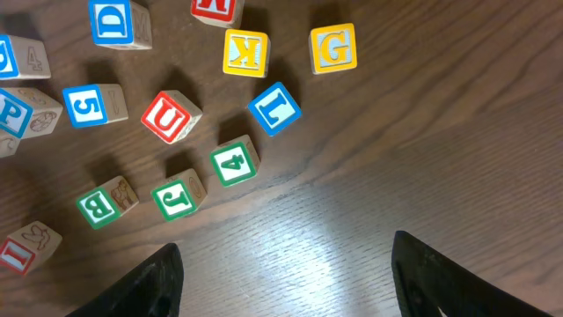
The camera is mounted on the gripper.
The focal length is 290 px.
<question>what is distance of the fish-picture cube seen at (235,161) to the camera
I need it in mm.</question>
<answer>223 mm</answer>
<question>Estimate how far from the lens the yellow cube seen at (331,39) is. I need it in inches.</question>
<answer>8 in</answer>
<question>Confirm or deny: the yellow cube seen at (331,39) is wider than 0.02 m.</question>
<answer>yes</answer>
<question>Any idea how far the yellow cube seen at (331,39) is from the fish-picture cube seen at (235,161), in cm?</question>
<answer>11 cm</answer>
